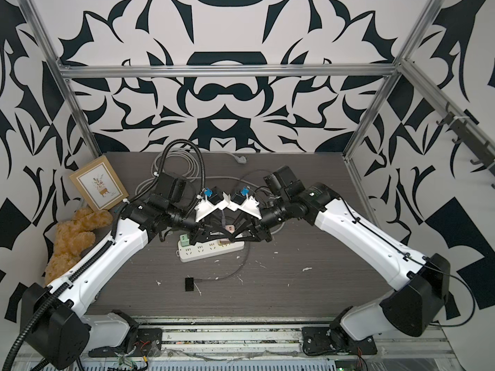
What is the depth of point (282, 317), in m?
0.803
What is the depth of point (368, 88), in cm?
101.2
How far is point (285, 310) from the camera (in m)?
0.813
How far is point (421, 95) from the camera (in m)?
0.815
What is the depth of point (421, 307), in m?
0.404
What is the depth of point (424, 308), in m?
0.410
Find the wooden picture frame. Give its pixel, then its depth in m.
(97, 182), 0.986 m
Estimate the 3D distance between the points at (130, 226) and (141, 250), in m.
0.058
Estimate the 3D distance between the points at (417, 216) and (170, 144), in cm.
84.1
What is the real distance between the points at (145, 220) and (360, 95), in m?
0.979
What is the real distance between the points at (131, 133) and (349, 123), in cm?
95.1
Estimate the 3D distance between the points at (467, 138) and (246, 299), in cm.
73.4
